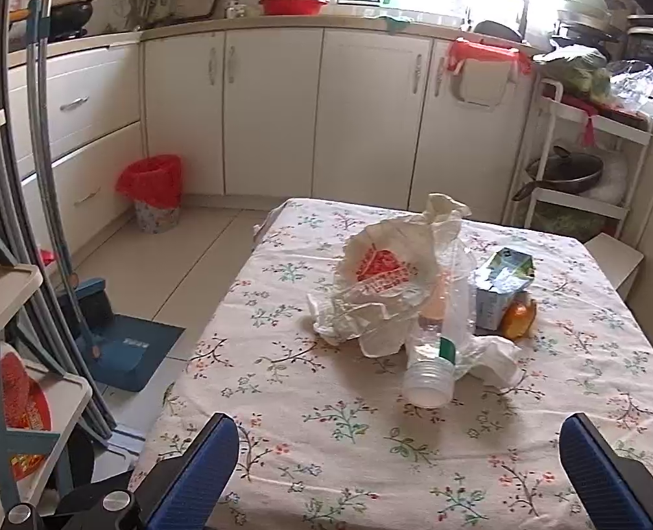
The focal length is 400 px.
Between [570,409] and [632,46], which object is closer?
[570,409]

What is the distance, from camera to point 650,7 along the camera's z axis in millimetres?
1001

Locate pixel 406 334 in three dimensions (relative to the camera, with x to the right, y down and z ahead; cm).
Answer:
(6.5, 5.6, 31.9)

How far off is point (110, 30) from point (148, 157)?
0.871m

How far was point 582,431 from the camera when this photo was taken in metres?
0.084

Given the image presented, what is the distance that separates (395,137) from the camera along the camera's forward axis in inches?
53.52

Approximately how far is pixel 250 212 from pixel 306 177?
0.282 m

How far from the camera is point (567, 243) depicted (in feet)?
1.868

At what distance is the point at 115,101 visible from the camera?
127.3cm

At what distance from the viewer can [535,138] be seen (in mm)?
1188

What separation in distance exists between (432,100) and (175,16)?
130.0 centimetres

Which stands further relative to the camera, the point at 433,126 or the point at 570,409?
the point at 433,126

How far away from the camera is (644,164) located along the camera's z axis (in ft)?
3.162

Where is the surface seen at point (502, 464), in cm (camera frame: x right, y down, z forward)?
(12.8, 14.9, 25.0)

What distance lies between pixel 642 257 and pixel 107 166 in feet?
6.046

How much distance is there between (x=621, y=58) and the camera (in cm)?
127.5

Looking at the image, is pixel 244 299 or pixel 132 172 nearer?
pixel 244 299

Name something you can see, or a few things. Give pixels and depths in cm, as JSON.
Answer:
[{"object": "floral-cloth table", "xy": [374, 468], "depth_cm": 25.4}, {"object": "blue-green carton", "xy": [500, 286], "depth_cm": 38.9}, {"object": "red liner", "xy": [152, 192], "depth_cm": 136.7}]
